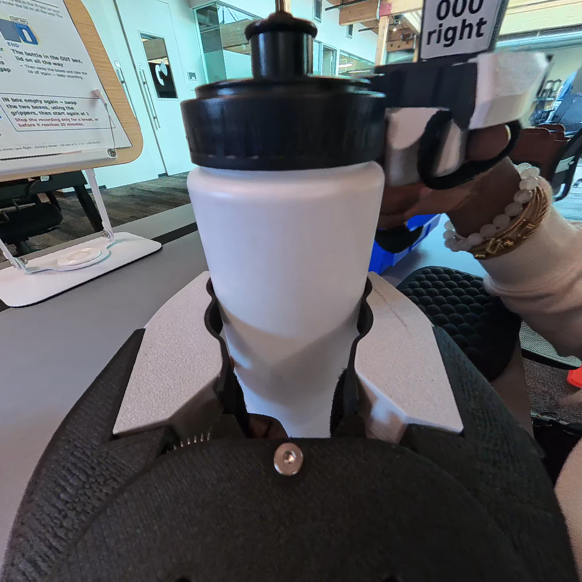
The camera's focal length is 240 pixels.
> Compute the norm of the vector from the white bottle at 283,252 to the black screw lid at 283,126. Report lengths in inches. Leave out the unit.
1.2
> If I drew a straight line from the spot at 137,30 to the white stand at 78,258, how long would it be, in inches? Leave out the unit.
213.3
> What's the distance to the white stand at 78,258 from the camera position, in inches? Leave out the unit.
16.5
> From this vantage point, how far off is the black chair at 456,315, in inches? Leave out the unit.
10.3
